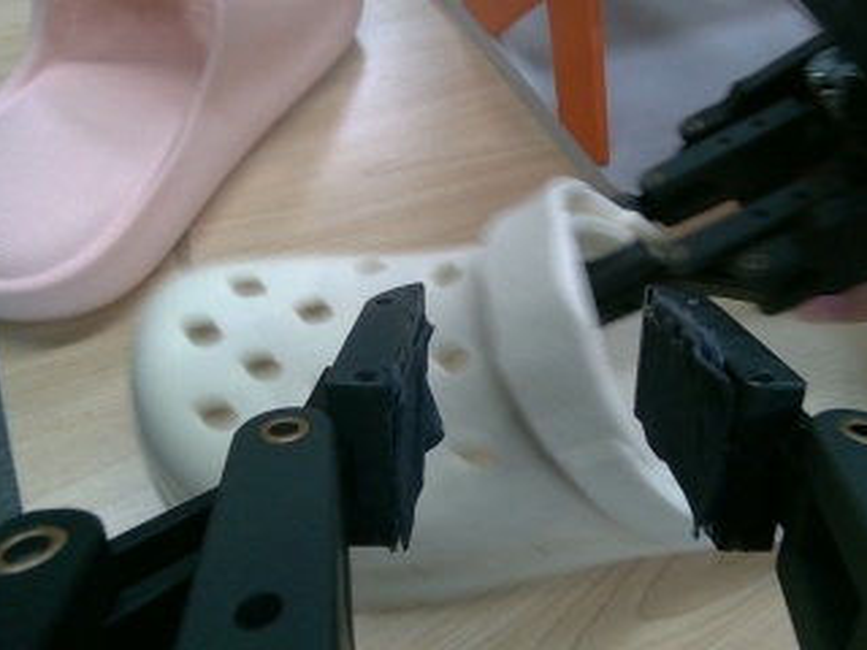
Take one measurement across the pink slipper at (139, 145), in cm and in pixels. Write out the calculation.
True size: about 10.0 cm
Opposite edges: (29, 50), (203, 201)
Size in the image = sqrt((203 - 29)^2 + (201 - 50)^2) = 230 px
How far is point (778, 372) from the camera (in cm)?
7.6
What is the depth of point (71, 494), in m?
0.20
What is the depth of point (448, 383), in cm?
15.3
